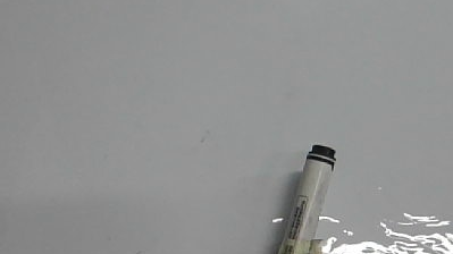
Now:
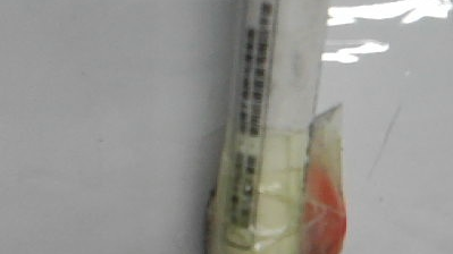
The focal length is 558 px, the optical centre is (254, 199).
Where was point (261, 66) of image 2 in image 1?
[299, 218]
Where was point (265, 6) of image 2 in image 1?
[303, 201]
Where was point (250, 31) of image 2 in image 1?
[297, 207]
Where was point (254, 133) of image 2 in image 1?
[293, 238]
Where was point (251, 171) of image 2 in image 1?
[290, 251]
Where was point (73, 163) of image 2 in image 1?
[219, 246]
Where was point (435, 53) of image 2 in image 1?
[361, 230]
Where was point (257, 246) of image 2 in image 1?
out of view
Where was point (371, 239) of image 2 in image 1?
out of view
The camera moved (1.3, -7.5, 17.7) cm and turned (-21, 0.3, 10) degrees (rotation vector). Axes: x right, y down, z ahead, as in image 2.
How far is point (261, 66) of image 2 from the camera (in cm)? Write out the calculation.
Same point in image 1: (299, 218)
Lens distortion: small
With the camera's turn undone = (299, 218) rotated by (21, -0.3, -10) degrees = (283, -1)
Disparity in y = -1 - 66 = -67 px
Pixels from centre = -1 - 199 = -200 px
Depth = (focal length × move down - pixels from centre × move ahead) / disparity = (558 × (-7.5) - (-200) × 17.7) / (-67) = (-4185 - (-3540)) / (-67) = -645 / (-67) = 9.6 cm
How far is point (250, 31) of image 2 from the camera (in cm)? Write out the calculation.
Same point in image 1: (297, 207)
Lens distortion: small
With the camera's turn undone = (297, 207) rotated by (21, -0.3, -10) degrees = (279, -13)
Disparity in y = -13 - 31 = -44 px
Pixels from centre = -13 - 199 = -212 px
Depth = (focal length × move down - pixels from centre × move ahead) / disparity = (558 × (-7.5) - (-212) × 17.7) / (-44) = (-4185 - (-3752.4)) / (-44) = -432.6 / (-44) = 9.8 cm
